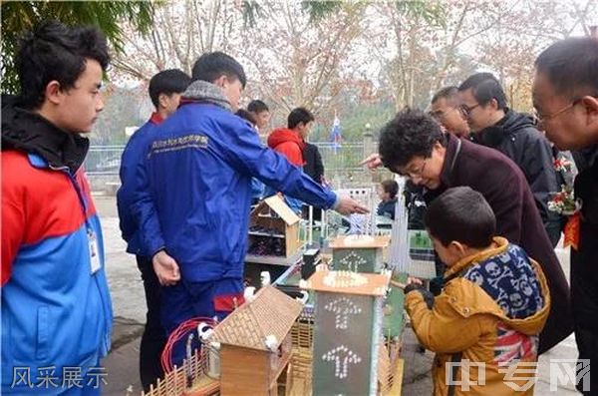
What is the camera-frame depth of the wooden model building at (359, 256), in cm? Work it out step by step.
Edge pixels: (328, 245), (388, 246)
Physical size across the line of sight ≈ 21.1 cm
Size in the image = √((388 - 328)² + (246 - 245)²) = 60 px
Focal length ≈ 510 px
Distance from the camera = focal length × physical size / size in the image = 510 × 21.1 / 60 = 179.3 cm
